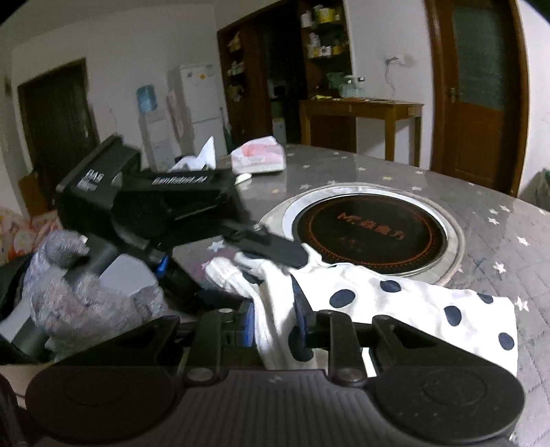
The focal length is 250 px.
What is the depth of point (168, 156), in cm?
320.0
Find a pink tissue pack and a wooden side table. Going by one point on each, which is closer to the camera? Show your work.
Pink tissue pack: at (258, 160), depth: about 53.8 cm
Wooden side table: at (361, 112), depth: about 142.3 cm
Comparison: 53.8 < 142.3
Answer: pink tissue pack
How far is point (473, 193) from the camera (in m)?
0.403
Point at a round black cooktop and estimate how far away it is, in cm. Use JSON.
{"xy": [371, 233], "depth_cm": 33.6}
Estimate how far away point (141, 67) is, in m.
2.531
